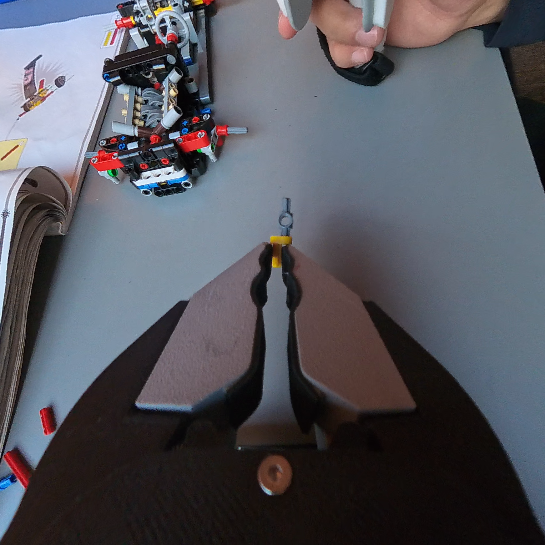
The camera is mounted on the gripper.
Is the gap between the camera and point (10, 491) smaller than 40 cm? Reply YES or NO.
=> YES
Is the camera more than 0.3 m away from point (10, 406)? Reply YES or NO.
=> NO
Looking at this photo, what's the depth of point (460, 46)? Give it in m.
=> The camera is 0.217 m from point (460, 46).
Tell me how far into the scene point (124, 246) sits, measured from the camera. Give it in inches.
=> Close to 8.3 in.
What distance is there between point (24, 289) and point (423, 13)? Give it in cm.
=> Around 33.4 cm.
